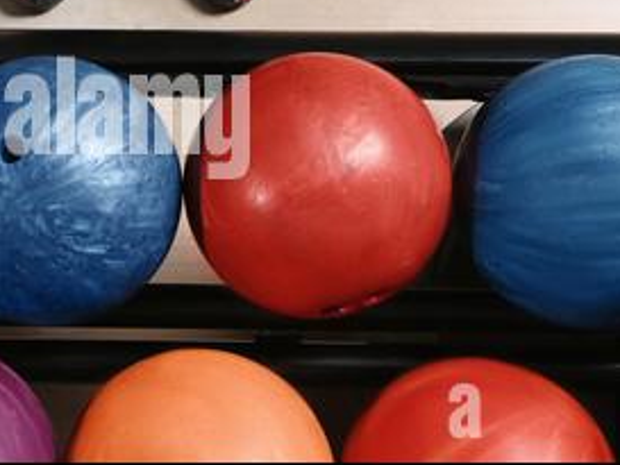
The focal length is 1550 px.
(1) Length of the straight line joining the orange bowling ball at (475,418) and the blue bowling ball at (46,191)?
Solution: ~0.39 m
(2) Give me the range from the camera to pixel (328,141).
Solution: ~1.22 m
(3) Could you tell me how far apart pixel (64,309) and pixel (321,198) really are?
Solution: ~0.23 m
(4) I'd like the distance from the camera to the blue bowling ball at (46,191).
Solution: ~1.22 m
